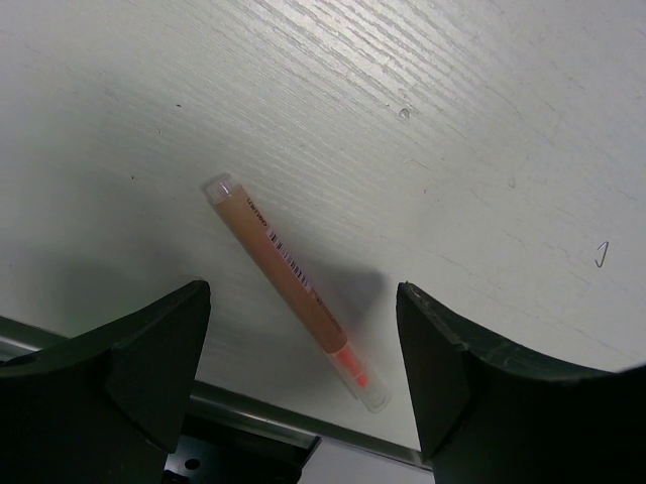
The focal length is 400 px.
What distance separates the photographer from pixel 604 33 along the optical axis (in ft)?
0.462

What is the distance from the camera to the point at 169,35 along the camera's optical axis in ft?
0.394

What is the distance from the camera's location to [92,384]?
74 mm

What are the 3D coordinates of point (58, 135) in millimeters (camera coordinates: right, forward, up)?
(-82, 125, 35)

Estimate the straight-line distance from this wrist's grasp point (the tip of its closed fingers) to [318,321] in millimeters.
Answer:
16

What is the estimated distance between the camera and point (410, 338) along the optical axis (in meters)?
0.127

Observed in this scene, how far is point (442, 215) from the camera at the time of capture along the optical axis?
156mm

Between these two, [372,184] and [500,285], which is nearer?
[372,184]

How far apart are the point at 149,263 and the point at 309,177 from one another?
0.066m

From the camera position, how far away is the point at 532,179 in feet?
0.515

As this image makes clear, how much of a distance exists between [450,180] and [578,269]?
80 millimetres

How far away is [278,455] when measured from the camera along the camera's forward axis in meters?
0.182

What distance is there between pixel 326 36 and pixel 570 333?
0.174 metres

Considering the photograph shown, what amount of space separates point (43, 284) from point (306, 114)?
112 millimetres

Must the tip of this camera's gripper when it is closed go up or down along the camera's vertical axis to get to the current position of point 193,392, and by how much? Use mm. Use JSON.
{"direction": "down", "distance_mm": 46}

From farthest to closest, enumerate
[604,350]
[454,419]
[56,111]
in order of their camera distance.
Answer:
[604,350] → [56,111] → [454,419]

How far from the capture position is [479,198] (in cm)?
15.6

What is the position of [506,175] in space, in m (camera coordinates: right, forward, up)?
(0.075, 0.155, 0.027)

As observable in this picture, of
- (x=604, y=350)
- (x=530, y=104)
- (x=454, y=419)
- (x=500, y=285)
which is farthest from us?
(x=604, y=350)

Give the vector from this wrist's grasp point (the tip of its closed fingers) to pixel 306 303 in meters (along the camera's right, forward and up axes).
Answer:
(0.002, 0.002, -0.005)

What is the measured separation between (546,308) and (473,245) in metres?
0.053

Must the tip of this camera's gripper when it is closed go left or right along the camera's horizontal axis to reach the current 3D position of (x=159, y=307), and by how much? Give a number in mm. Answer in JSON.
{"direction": "left", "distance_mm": 39}

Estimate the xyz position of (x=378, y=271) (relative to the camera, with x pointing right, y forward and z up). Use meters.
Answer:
(0.025, 0.161, -0.010)

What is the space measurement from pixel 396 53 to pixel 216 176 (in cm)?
7.4

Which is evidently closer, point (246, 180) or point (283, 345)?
point (246, 180)

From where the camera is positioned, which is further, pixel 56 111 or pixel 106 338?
pixel 56 111

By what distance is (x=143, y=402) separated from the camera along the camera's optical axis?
0.095 m
